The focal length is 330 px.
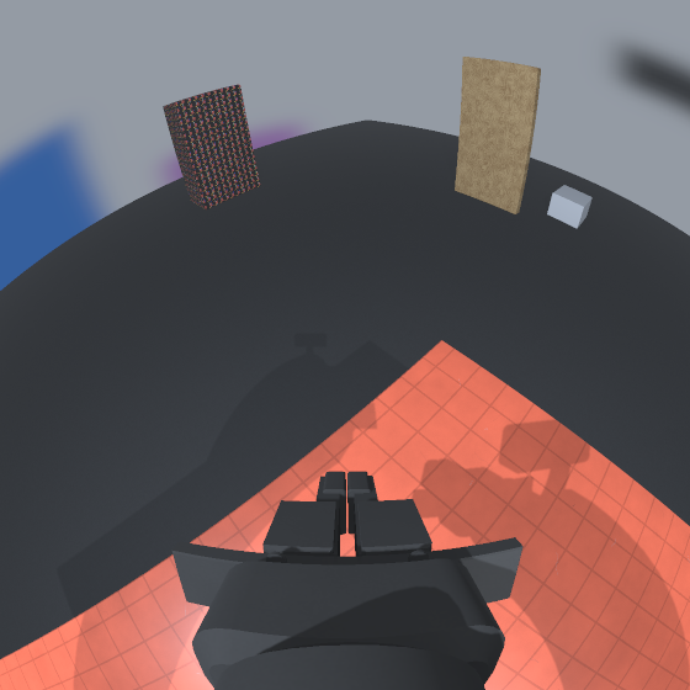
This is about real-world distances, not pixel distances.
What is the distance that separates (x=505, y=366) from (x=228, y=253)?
176.2 cm

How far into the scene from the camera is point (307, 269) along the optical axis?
180.8 centimetres

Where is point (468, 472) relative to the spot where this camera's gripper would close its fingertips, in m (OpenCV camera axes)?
(0.113, 0.054, 0.141)

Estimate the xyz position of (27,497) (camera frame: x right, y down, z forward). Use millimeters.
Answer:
(-1497, 718, 920)

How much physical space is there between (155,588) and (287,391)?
3.497 feet

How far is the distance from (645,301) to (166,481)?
2.711 m

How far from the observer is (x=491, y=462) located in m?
0.277

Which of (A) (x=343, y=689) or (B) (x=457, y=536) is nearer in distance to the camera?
(A) (x=343, y=689)

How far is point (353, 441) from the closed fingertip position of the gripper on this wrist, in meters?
0.176

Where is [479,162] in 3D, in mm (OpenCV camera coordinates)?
(1035, -1404, 2123)

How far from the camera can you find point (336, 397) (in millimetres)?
1238

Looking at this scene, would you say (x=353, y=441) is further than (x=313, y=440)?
No

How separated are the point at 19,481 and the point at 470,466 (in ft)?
6.420

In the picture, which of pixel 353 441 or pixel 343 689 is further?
pixel 353 441

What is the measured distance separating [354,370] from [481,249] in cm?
117.6

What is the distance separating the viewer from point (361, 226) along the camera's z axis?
2103 millimetres

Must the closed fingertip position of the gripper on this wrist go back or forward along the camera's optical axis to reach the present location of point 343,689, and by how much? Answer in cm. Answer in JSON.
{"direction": "back", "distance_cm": 10.9}

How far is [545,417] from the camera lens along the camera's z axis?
30.0cm

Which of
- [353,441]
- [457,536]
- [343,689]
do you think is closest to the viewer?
[343,689]

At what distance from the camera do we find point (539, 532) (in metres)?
0.224

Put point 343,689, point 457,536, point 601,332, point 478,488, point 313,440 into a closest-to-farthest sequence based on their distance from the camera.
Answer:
point 343,689 → point 457,536 → point 478,488 → point 313,440 → point 601,332

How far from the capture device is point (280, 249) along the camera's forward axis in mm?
1980

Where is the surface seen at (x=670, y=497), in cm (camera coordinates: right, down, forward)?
(129.3, 60.4, 74.8)

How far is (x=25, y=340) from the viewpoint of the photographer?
1679 mm

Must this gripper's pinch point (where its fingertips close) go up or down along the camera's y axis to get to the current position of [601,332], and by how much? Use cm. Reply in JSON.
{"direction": "up", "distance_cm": 12.9}

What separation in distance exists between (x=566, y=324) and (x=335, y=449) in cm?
157.0

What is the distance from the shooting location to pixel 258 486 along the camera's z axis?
1018 millimetres
